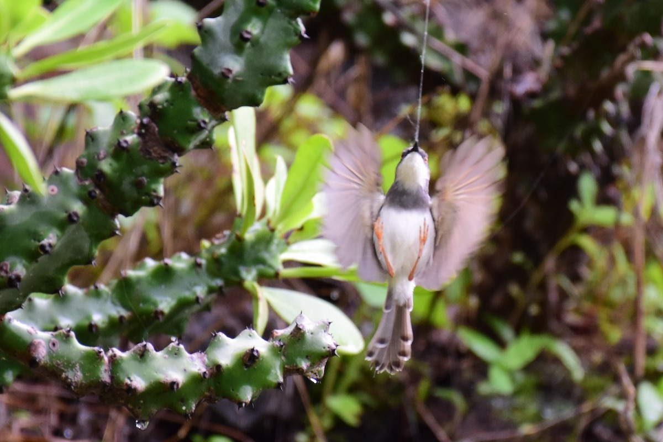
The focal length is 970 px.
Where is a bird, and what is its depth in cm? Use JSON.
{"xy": [409, 224], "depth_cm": 39.3}
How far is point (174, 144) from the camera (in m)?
0.368
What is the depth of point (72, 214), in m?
0.371
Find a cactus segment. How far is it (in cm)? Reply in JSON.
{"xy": [154, 291], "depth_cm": 43.4}
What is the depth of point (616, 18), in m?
0.614
